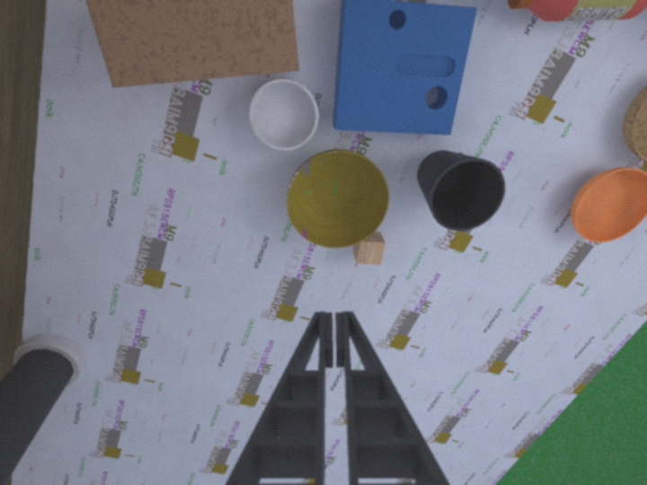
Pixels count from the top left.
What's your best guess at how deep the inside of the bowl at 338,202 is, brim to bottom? 0.047 m.
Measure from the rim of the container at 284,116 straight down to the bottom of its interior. 0.025 m.
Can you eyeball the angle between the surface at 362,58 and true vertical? 90 degrees.
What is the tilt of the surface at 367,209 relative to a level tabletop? 51 degrees.
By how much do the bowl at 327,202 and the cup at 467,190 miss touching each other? 0.039 m.
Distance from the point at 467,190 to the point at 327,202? 0.169 m.
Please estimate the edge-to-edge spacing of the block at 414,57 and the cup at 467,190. 0.019 m.
